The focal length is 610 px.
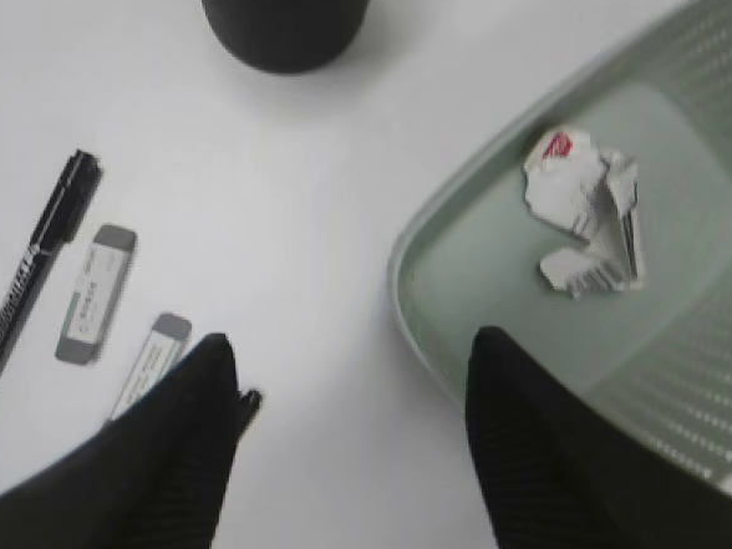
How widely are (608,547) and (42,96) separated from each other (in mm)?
300

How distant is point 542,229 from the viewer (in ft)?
1.010

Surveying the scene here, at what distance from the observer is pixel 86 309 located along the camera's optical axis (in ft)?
0.913

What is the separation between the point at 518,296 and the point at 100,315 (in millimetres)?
199

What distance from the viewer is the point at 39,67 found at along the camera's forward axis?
28.1 cm

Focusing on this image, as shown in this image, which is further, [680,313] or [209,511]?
[680,313]

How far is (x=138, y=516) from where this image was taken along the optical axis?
7.0cm

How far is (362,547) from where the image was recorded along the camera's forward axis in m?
0.309

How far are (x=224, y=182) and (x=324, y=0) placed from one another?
0.106m

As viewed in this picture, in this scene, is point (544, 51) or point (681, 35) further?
point (544, 51)

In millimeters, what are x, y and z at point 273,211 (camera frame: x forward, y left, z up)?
(296, 45, 31)

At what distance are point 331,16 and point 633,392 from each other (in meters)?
0.220

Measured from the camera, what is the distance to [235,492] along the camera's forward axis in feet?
0.988

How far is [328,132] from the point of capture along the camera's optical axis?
0.297m

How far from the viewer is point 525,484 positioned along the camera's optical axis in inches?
3.61

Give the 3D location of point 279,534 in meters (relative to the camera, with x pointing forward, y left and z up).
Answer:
(0.304, 0.042, -0.126)

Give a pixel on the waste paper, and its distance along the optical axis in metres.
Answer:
[584,213], 0.302 metres
